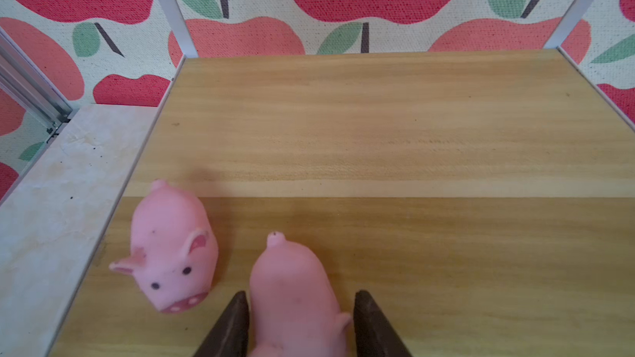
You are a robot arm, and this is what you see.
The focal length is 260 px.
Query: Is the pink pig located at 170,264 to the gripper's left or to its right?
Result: left
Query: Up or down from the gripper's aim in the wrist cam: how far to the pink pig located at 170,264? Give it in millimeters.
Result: 12 mm up
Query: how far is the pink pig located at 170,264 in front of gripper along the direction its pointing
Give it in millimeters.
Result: about 6 mm
